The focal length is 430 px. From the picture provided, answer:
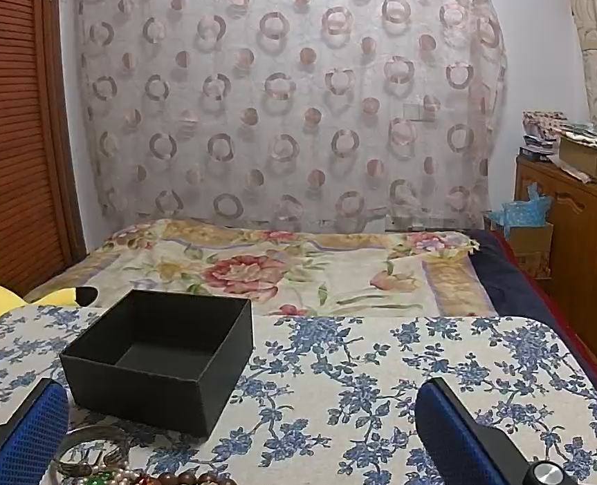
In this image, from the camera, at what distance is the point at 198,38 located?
6.630 ft

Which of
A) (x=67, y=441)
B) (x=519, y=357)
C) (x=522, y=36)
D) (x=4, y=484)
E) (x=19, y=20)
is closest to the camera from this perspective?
(x=4, y=484)

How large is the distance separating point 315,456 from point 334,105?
202.8 centimetres

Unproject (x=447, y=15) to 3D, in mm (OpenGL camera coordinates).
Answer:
(805, 1172, -1894)

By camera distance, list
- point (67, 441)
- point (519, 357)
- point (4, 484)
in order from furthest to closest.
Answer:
point (519, 357) > point (67, 441) > point (4, 484)

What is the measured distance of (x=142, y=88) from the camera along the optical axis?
83.00 inches

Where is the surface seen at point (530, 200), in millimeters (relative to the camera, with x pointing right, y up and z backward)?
(1102, 206, -1794)

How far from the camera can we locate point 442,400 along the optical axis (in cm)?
9.4

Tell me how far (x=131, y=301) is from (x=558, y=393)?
1.393ft

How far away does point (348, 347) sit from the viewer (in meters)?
0.410

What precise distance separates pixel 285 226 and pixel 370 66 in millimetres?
971

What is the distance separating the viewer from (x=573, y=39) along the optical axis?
6.068ft

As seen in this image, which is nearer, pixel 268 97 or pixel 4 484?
pixel 4 484

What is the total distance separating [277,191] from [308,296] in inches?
47.34

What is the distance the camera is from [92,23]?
1.983m

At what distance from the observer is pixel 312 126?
214.8 cm

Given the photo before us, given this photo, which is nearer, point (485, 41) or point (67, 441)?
point (67, 441)

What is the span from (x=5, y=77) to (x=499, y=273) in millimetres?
1627

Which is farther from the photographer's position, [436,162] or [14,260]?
[436,162]

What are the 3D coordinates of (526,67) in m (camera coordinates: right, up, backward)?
(1.269, 0.957, -1.955)

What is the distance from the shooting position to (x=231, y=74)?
2078 mm

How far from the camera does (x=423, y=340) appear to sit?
1.360 feet
